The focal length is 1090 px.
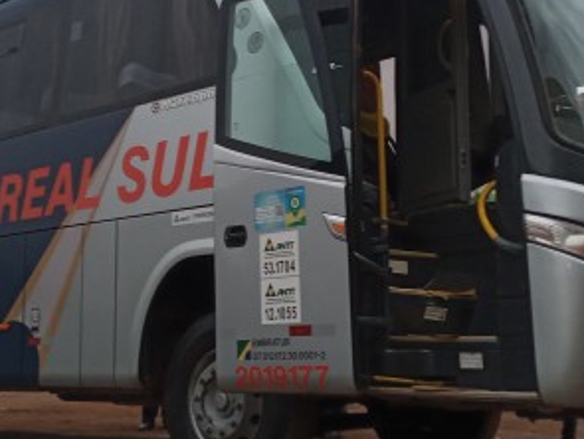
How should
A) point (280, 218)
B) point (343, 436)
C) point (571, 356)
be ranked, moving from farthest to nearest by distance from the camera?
1. point (343, 436)
2. point (280, 218)
3. point (571, 356)

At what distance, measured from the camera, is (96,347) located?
25.1 feet

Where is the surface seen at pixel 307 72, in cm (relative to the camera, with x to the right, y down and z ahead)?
(9, -87, 639)

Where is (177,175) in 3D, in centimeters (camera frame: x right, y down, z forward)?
(-75, -29, 710)

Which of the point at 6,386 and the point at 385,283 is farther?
the point at 6,386

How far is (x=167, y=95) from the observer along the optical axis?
730 cm

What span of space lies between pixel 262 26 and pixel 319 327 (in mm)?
1889

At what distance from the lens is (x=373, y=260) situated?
6.10 m

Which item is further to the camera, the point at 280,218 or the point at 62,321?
the point at 62,321

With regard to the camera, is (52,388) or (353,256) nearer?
(353,256)

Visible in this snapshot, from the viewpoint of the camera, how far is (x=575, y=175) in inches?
216

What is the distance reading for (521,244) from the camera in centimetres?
553

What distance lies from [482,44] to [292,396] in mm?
2334

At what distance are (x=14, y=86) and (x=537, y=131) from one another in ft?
15.9

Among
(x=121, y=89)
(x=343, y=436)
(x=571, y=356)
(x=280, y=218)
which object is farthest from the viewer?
(x=343, y=436)

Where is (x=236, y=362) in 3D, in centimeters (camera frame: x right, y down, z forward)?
(-32, 82, 641)

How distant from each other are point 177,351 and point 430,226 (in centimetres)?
189

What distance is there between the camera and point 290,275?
6.24 meters

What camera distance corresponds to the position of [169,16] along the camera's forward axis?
7.46 meters

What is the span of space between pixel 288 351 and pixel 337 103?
4.66ft

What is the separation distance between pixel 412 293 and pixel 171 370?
1.90m

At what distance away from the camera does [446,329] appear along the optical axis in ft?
20.1

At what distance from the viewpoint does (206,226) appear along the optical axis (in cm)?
684
